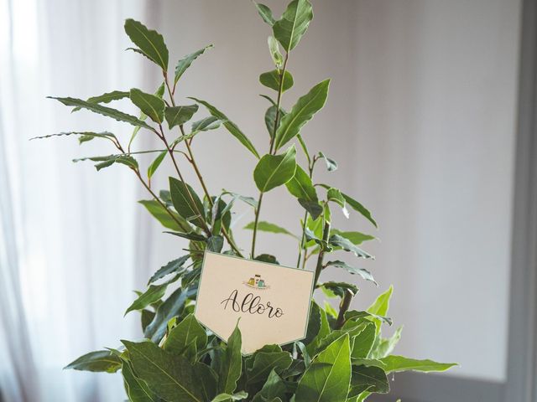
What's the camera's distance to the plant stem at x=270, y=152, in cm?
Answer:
69.0
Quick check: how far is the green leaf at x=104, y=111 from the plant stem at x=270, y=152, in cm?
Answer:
14.3
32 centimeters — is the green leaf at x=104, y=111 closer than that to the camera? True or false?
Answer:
false
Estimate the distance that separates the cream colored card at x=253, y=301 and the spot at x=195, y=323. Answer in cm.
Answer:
5.0
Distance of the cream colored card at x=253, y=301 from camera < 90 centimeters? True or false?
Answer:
true
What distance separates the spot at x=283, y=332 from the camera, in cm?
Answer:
65.8
